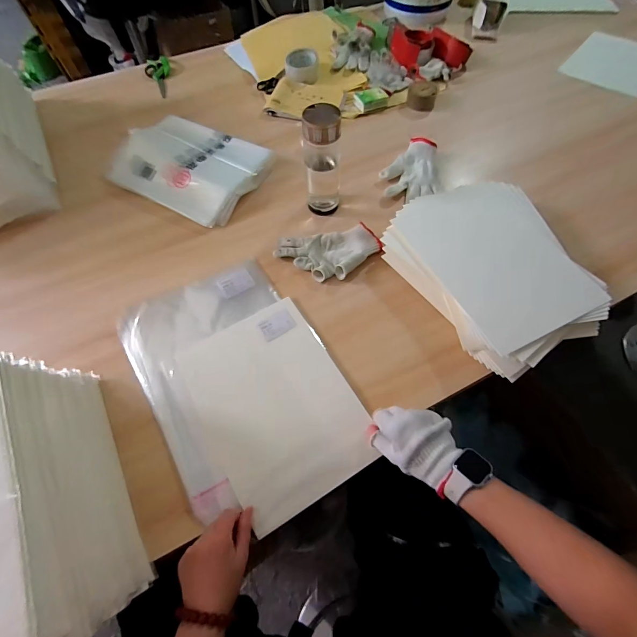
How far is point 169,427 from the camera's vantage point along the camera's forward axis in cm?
48.4

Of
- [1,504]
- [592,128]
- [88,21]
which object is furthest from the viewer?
[88,21]

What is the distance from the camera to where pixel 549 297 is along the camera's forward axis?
58.8cm

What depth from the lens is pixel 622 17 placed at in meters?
0.982

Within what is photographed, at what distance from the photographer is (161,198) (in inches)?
27.14

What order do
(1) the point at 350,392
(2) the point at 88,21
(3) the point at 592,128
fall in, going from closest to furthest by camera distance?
(1) the point at 350,392 < (3) the point at 592,128 < (2) the point at 88,21

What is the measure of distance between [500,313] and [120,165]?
85.3 centimetres

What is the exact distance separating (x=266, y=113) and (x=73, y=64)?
187.9cm

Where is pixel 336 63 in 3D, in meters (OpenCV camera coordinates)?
(0.048, -0.677, 0.890)

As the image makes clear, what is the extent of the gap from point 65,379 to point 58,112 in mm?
762

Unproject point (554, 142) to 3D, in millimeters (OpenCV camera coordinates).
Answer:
(517, -386, 735)

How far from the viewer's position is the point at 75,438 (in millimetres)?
411

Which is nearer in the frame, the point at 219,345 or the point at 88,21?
the point at 219,345

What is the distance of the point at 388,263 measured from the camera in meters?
0.608

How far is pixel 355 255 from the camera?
58.9 centimetres

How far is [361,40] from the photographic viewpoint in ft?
3.018

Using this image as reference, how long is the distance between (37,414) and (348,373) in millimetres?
396

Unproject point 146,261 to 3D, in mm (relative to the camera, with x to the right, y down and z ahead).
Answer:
(-330, -109, 642)

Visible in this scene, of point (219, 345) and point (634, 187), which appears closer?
point (219, 345)

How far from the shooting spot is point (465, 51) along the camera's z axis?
87.2cm

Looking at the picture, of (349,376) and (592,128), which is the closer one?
(349,376)

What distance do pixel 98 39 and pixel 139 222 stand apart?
188.9cm

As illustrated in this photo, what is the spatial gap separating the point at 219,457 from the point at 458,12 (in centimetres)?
139.3
